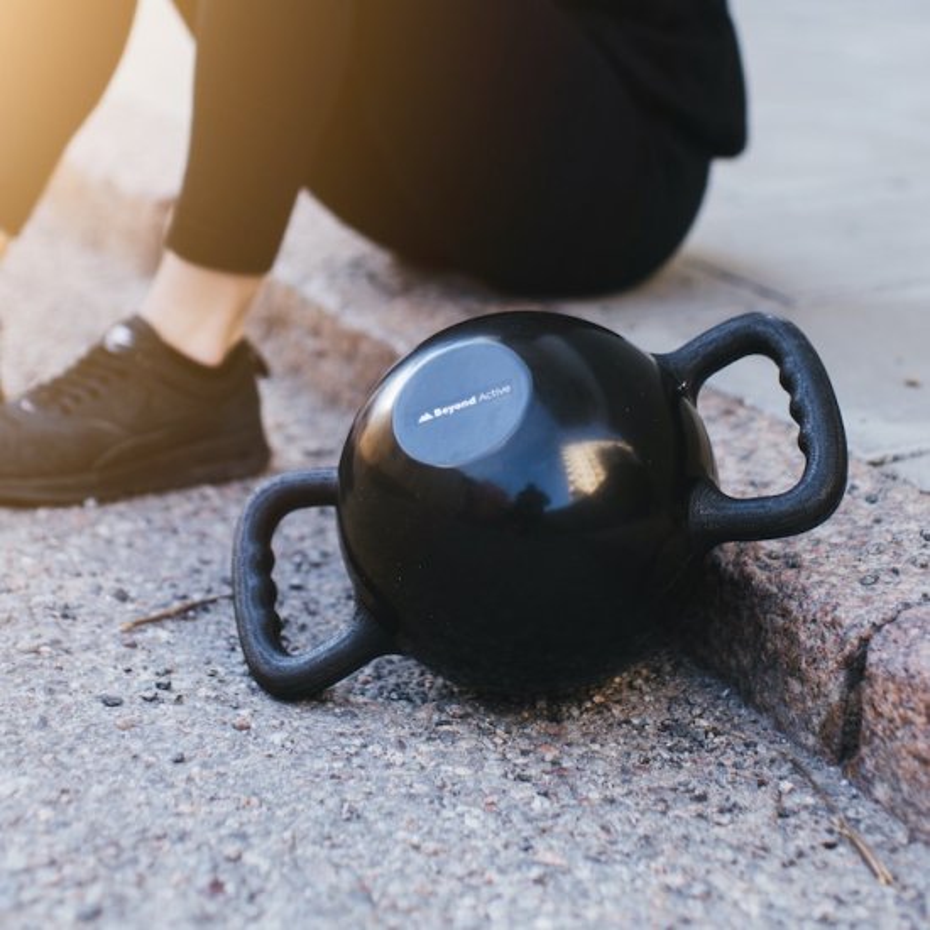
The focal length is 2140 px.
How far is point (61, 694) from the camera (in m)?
1.31
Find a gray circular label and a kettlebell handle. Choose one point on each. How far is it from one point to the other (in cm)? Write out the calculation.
Gray circular label: at (462, 403), depth: about 123.0 cm
Kettlebell handle: at (804, 411), depth: about 124.0 cm
Offset in the image plane: about 19.8 cm
Depth offset = 124.0 - 123.0 = 1.0 cm
Distance = sqrt(offset in the image plane^2 + depth offset^2) = sqrt(19.8^2 + 1.0^2) = 19.8 cm
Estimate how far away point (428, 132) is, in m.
1.63
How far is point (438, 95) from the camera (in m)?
1.61
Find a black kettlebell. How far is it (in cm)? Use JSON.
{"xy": [528, 504], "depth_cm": 120.4}
